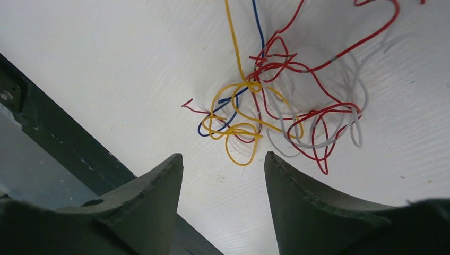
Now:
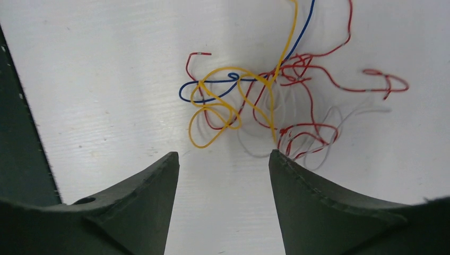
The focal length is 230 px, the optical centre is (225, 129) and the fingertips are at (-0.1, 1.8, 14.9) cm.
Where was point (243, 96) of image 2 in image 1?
[253, 102]
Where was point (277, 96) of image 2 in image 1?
[281, 86]
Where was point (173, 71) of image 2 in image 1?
[191, 115]
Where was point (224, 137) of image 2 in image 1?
[262, 145]
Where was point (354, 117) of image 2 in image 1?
[384, 55]
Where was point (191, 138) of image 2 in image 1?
[234, 160]
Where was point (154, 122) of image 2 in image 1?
[207, 157]
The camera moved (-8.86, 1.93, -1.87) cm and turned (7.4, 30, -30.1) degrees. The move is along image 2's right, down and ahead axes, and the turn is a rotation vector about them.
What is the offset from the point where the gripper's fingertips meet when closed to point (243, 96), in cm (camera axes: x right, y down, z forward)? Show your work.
Same point in image 1: (253, 102)
Lens distortion: small
With the camera's turn undone = (253, 102) rotated by (-7.4, -30, 30.1) degrees = (136, 116)
Shift in x = 136 − 243 = -107 px
Pixels from centre = 136 − 225 = -89 px
Depth = (focal length × move right − pixels from centre × move ahead) ÷ shift = (230 × (-8.86) − (-89) × (-1.87)) ÷ (-107) = (-2037.8 − 166.43) ÷ (-107) = -2204.23 ÷ (-107) = 20.6 cm
Right of the camera = (x − centre x) × depth ÷ focal length = (243 − 225) × 20.6 ÷ 230 = 1.6 cm
Down from the camera = (y − centre y) × depth ÷ focal length = (96 − 129) × 20.6 ÷ 230 = -3.0 cm
From the fingertips = (right, down, depth) − fingertips = (1.6, -3.0, 20.6) − (-0.1, 1.8, 14.9) = (1.7, -4.8, 5.7) cm
Is that point where the fingertips would close? no
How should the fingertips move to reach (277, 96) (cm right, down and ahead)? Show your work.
Same point in image 1: (281, 86)
Lens distortion: small
With the camera's turn undone = (281, 86) rotated by (-7.4, -30, 30.1) degrees = (169, 118)
Shift in x = 169 − 277 = -108 px
Pixels from centre = 169 − 225 = -56 px
Depth = (focal length × move right − pixels from centre × move ahead) ÷ shift = (230 × (-8.86) − (-56) × (-1.87)) ÷ (-108) = (-2037.8 − 104.72) ÷ (-108) = -2142.52 ÷ (-108) = 19.8 cm
Right of the camera = (x − centre x) × depth ÷ focal length = (277 − 225) × 19.8 ÷ 230 = 4.5 cm
Down from the camera = (y − centre y) × depth ÷ focal length = (96 − 129) × 19.8 ÷ 230 = -2.8 cm
From the fingertips = (right, down, depth) − fingertips = (4.5, -2.8, 19.8) − (-0.1, 1.8, 14.9) = (4.6, -4.6, 4.9) cm
Is that point where the fingertips would close? no
